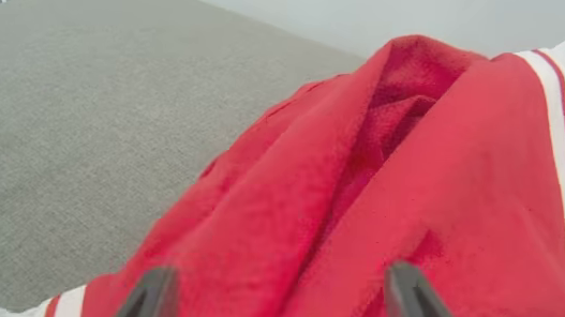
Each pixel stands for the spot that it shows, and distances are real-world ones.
The segment joining point 104,57 and point 175,132 has a length of 11.9 cm.
The z-distance from the camera to point 147,5 is 49.5 cm.
The camera sees point 122,243 at a depth of 25.4 cm.
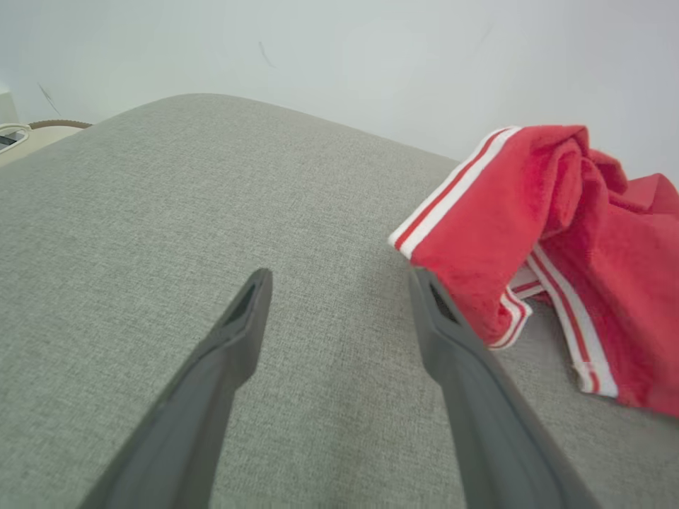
The segment joining point 286,478 and the garment located at 590,261 has a length of 16.2 cm.
The z-distance from the camera to the garment located at 590,261 is 15.6 cm.
The camera sees point 225,481 at a depth of 11.6 cm.
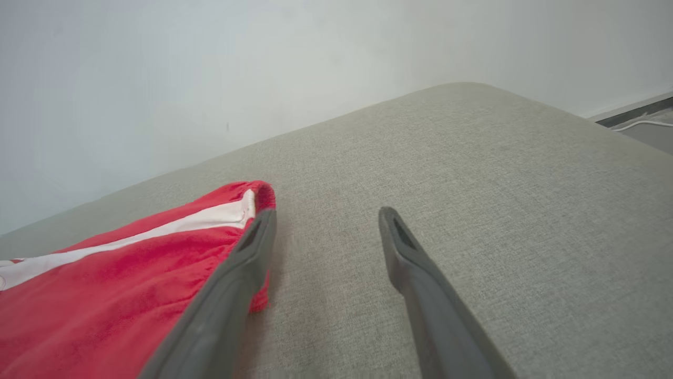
The segment joining the garment located at 131,273 and point 168,44 has a length of 41.3 cm.
The z-distance from the camera to the garment located at 131,273 is 20.8 cm.
The camera sees point 508,319 at a depth of 13.5 cm.
